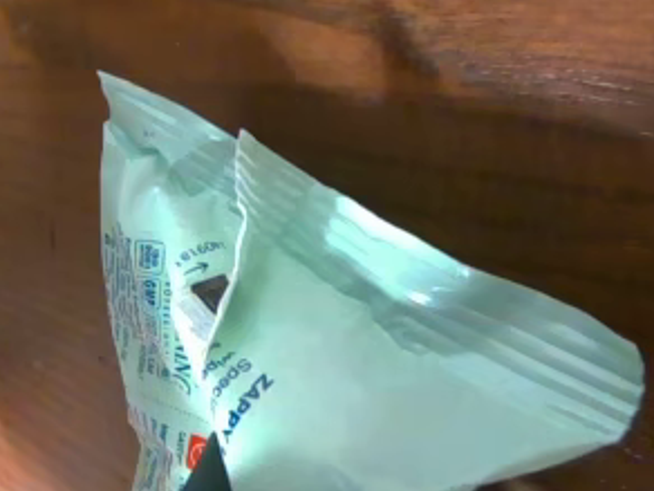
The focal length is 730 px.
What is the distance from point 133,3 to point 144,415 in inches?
2.77

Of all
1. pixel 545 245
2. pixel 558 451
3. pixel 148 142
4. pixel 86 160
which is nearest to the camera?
pixel 558 451

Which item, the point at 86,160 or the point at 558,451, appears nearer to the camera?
the point at 558,451

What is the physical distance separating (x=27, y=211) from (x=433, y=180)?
99mm

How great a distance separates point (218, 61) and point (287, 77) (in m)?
0.015

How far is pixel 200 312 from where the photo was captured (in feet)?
0.307

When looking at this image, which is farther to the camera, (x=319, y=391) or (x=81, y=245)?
(x=81, y=245)

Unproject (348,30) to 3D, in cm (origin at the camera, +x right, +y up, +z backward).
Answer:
(0.3, 3.0, -10.1)

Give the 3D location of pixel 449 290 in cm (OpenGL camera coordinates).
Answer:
(1.3, -0.5, -7.9)

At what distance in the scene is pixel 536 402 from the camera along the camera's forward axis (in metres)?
0.071

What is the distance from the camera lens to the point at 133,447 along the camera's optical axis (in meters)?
0.146

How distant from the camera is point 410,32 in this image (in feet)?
0.312

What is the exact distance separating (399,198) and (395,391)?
35mm

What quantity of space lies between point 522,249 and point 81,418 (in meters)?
0.107

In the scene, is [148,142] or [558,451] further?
[148,142]

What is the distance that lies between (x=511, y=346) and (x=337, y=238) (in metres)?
0.023

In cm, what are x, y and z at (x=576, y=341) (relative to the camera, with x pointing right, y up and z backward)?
(2.5, -0.9, -7.4)

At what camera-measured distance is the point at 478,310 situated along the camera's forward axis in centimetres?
7.7

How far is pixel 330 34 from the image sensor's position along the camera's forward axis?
103mm

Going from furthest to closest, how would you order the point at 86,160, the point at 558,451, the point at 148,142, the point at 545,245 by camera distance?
the point at 86,160
the point at 148,142
the point at 545,245
the point at 558,451

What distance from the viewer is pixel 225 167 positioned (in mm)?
104

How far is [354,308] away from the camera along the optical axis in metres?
0.079

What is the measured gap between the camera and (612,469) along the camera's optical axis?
9.0cm
